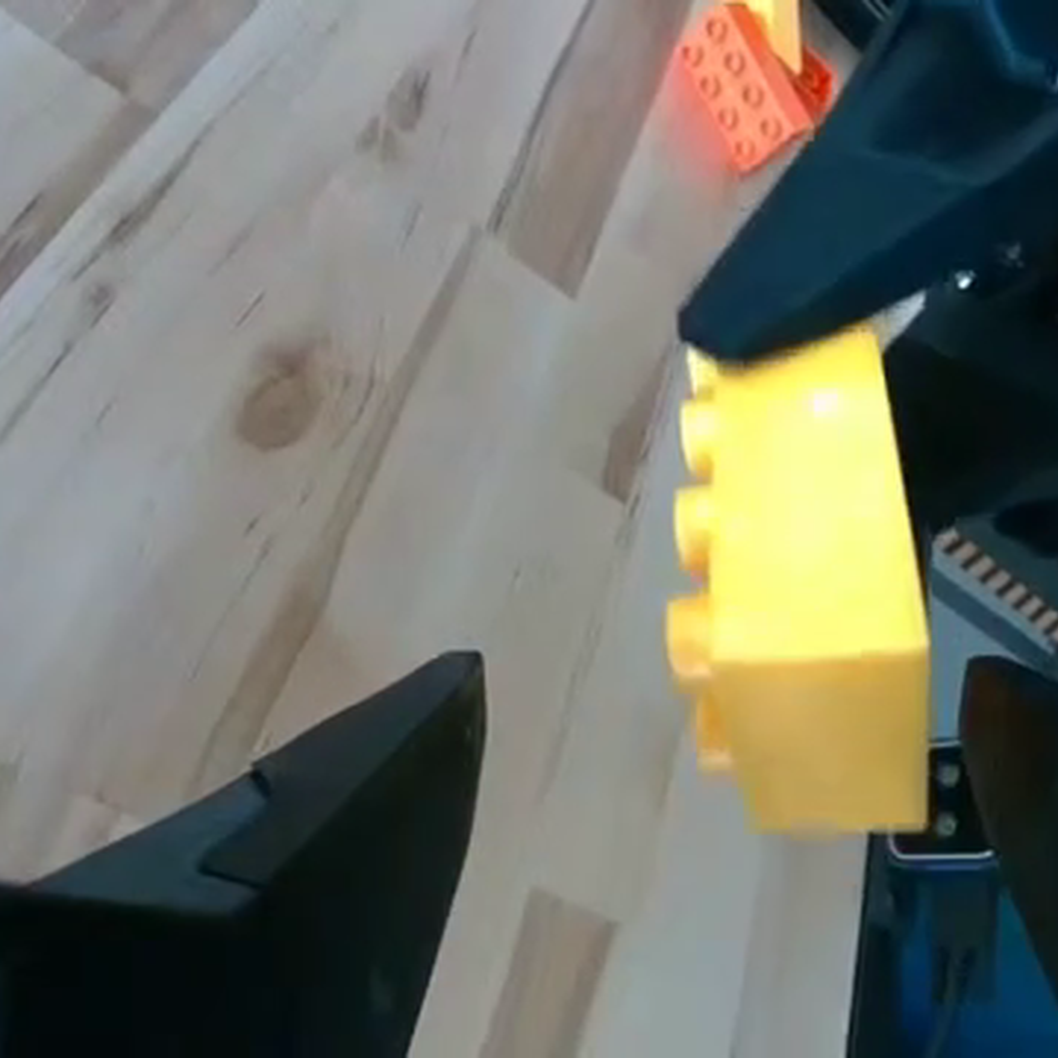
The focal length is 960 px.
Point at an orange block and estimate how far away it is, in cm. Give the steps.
Pixel: (745, 86)
Opposite edges: (704, 104), (778, 62)
Apparent size = sqrt((778 - 704)^2 + (104 - 62)^2) = 85 px
Real size: about 3.7 cm
Distance from the camera = focal length * real size / apparent size = 960 * 3.7 / 85 = 41.8 cm
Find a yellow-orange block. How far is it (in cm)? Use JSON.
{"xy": [803, 633], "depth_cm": 9.3}
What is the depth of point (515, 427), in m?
0.309
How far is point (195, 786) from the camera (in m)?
0.220
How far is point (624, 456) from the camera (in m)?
0.336
